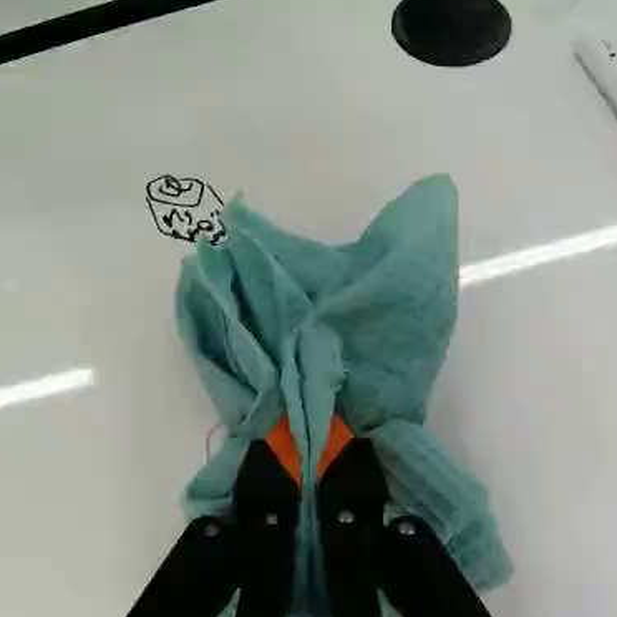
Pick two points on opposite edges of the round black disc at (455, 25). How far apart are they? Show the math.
Physical size ≈ 9.0 cm
Opposite edges: (392, 25), (511, 25)
Apparent size = 511 − 392 = 119 px
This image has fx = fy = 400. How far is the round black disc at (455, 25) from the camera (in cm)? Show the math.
Depth = focal length × physical size / apparent size = 400 × 9.0 / 119 = 30.3 cm
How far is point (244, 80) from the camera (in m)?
0.297
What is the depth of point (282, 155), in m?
0.276
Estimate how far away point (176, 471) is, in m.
0.221
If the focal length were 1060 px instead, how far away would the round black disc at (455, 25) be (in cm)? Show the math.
Depth = focal length × physical size / apparent size = 1060 × 9.0 / 119 = 80.2 cm
